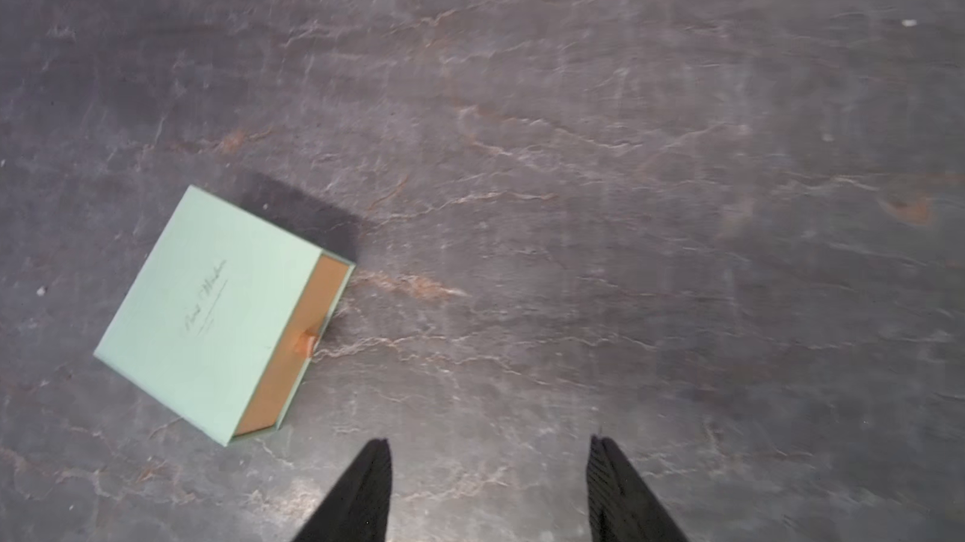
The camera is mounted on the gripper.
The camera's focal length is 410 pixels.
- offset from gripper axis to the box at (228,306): 12.5 cm to the left / 2.7 cm down.
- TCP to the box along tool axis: 9.5 cm.
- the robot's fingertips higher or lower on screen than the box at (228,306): Lower.
